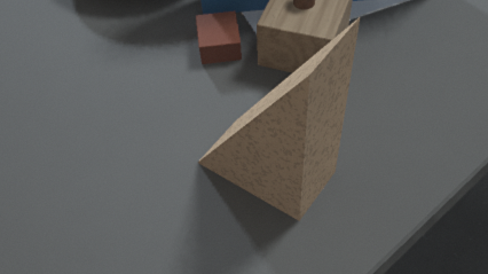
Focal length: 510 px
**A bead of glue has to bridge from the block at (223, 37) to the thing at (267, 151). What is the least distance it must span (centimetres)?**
Approx. 5.7 centimetres

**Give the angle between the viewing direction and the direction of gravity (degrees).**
Approx. 39°

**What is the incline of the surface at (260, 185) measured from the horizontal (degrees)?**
Approx. 90°

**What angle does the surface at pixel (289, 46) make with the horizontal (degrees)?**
Approx. 90°

